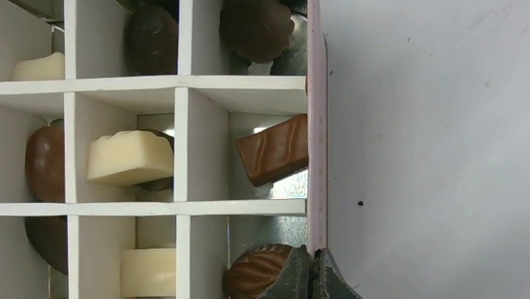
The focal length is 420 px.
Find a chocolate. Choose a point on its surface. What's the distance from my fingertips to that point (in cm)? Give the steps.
Where the fingertips would meet: pixel (311, 256), depth ≈ 15.0 cm
Chocolate: pixel (273, 151), depth ≈ 17.0 cm
Forward = object depth - fingertip depth = 17.0 - 15.0 = 2.0 cm
Right of the fingertips ≈ -1.5 cm
Down from the fingertips ≈ -4.0 cm
Total distance = √(forward² + right² + down²) = √(2.0² + (-1.5)² + (-4.0)²) = 4.7 cm
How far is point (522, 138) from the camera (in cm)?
20.6
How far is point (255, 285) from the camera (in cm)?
17.5
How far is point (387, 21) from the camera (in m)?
0.207
